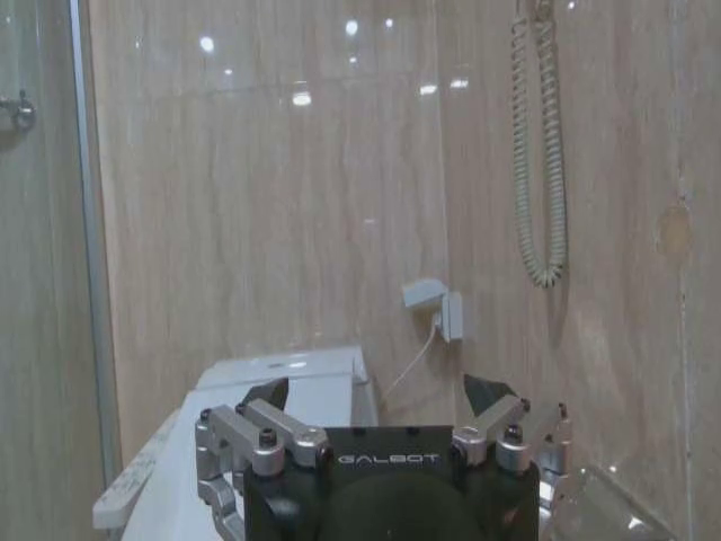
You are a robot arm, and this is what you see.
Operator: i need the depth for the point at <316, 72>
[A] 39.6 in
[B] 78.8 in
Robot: A
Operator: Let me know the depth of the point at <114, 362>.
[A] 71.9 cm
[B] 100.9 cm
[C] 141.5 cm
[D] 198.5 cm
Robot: B
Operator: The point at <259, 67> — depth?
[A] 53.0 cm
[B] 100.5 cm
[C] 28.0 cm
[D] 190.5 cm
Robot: B
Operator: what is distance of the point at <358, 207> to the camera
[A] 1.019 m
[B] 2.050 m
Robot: A
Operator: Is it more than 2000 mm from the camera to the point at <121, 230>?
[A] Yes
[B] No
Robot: B
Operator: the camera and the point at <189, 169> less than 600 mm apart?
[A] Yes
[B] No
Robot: B
